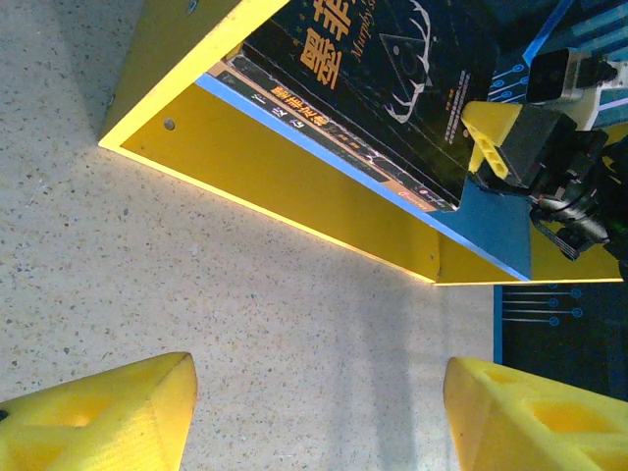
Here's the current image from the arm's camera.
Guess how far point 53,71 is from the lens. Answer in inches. approx. 11 in
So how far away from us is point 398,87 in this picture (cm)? approx. 25 cm
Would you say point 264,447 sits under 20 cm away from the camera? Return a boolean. false
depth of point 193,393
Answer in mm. approx. 93 mm
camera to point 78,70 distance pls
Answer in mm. approx. 280 mm
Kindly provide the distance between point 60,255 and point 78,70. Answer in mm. approx. 138 mm
